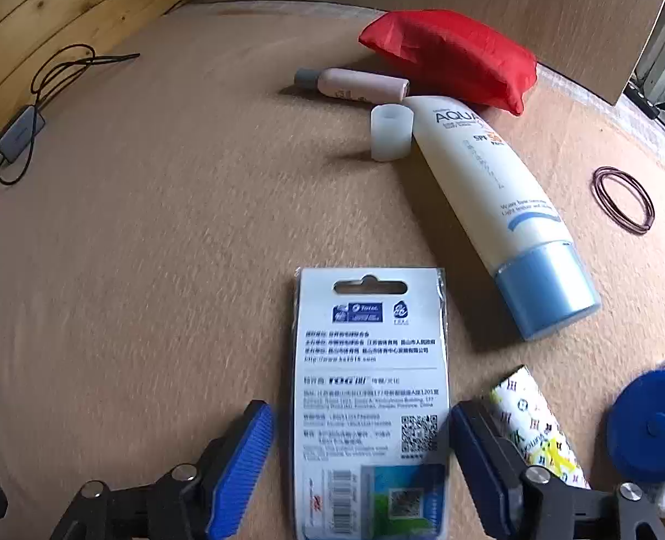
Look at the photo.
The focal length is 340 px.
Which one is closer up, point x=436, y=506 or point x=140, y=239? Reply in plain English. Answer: Point x=436, y=506 is the nearer one.
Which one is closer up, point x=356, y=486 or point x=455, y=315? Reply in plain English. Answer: Point x=356, y=486 is the nearer one.
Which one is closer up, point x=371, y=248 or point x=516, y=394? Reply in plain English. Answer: Point x=516, y=394 is the nearer one.
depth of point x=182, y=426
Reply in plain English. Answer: 11.8 cm, roughly.
